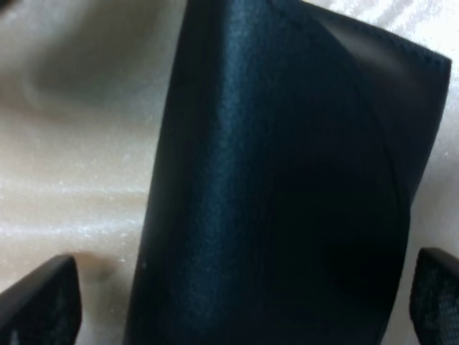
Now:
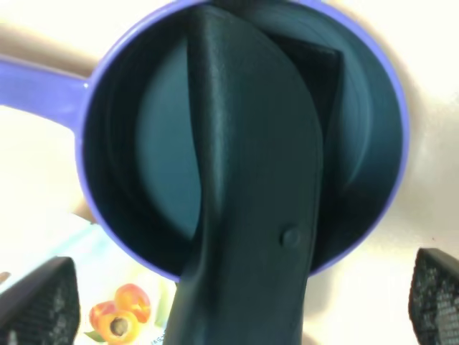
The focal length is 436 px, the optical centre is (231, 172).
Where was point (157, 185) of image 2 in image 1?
out of view
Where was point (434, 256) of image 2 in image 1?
on the gripper
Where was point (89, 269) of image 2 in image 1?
out of view
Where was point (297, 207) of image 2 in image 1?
out of view
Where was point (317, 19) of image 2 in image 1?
out of view
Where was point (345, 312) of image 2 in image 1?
out of view
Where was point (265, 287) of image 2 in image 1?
out of view
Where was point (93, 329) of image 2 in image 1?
out of view
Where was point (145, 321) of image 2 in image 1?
out of view
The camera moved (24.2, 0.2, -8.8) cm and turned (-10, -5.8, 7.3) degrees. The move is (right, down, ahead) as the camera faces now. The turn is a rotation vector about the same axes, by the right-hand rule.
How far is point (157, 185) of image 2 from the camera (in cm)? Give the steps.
Same point in image 1: out of view, so can't triangulate
Estimated depth ≈ 23.4 cm
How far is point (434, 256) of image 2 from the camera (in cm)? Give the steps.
Same point in image 1: it moves with the camera, so can't triangulate
Estimated depth ≈ 10.4 cm
